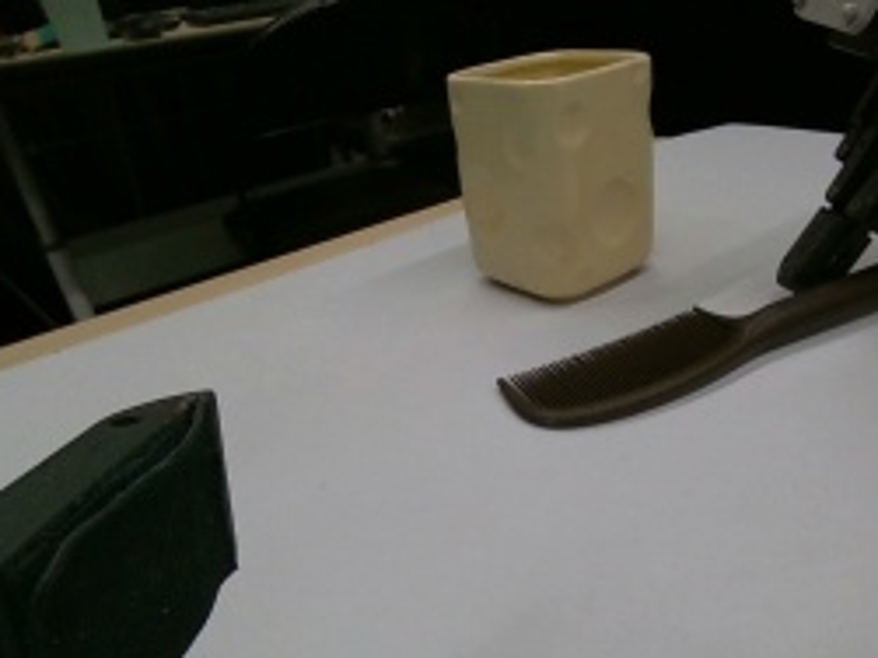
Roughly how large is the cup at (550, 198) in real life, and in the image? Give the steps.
Actual size: about 13.6 cm
Edges: (550, 54), (550, 299)
Apparent size = 299 - 54 = 245 px
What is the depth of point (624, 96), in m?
0.361
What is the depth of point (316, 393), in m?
0.344
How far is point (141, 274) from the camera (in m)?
1.562
